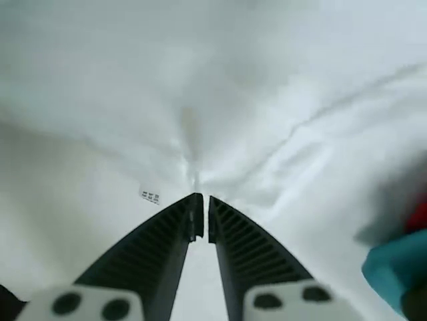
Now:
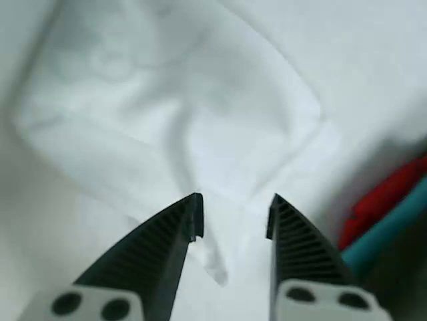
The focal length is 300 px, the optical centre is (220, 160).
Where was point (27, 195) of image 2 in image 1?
[8, 137]
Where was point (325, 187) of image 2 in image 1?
[406, 153]
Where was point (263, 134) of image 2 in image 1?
[326, 70]
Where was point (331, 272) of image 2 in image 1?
on the gripper
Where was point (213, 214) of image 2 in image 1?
[241, 176]
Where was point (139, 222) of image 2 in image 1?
[146, 178]
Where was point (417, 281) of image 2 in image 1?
out of view
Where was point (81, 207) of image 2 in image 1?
[74, 156]
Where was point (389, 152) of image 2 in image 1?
out of view
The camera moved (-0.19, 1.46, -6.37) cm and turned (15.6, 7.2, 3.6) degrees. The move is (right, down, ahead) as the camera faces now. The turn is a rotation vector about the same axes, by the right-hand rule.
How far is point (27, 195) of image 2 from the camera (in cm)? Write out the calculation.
Match in image 1: (8, 137)
Lens distortion: small
Without the rotation = (8, 137) rotated by (-15.6, -7.2, -3.6) degrees = (-59, 238)
Disparity in x = -59 - 27 = -86 px
Pixels from centre = -59 - 220 = -279 px
Depth = (focal length · move right - pixels from centre · move ahead) / disparity = (300 · (-0.19) - (-279) · (-6.37)) / (-86) = (-57 - 1777.23) / (-86) = -1834.23 / (-86) = 21.3 cm
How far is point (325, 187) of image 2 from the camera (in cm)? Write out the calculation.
Match in image 1: (406, 153)
Lens distortion: small
Without the rotation = (406, 153) rotated by (-15.6, -7.2, -3.6) degrees = (363, 224)
Disparity in x = 363 - 325 = 38 px
Pixels from centre = 363 - 220 = 143 px
Depth = (focal length · move right - pixels from centre · move ahead) / disparity = (300 · (-0.19) - 143 · (-6.37)) / 38 = (-57 - (-910.91)) / 38 = 853.91 / 38 = 22.5 cm
